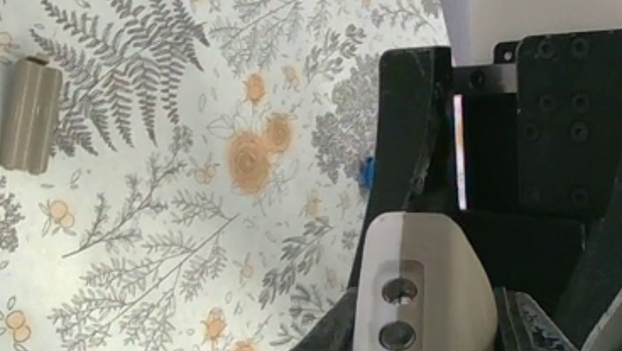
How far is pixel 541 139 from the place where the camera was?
0.197 meters

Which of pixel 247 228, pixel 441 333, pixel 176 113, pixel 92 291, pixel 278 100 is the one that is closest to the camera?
pixel 441 333

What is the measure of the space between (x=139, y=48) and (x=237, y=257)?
0.503ft

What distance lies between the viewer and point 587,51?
0.609ft

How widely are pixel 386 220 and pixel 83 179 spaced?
0.347 metres

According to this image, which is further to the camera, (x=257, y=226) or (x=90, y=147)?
(x=257, y=226)

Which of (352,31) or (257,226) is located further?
(352,31)

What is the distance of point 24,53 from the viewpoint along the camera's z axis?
1.363 feet

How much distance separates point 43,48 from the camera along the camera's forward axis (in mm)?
425

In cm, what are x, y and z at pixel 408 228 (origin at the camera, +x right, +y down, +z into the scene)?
(1.6, 0.8, 11.4)

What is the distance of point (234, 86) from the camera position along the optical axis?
537mm

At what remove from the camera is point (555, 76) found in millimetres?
193

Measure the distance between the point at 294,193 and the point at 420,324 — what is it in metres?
0.480

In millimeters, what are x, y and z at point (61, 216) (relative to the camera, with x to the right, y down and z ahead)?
(-131, 23, 423)

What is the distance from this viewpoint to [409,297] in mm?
106

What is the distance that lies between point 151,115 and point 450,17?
45.1 centimetres

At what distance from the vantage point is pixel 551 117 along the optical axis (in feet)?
0.639

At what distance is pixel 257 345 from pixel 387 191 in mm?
355

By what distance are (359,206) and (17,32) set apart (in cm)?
32.1

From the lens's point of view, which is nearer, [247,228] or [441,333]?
[441,333]

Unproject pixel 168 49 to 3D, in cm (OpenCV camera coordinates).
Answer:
(-8.8, -8.0, 49.3)

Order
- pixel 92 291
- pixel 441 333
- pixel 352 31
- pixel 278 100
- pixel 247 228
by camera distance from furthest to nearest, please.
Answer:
pixel 352 31 > pixel 278 100 > pixel 247 228 > pixel 92 291 > pixel 441 333

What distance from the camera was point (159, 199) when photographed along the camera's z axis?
0.477 m
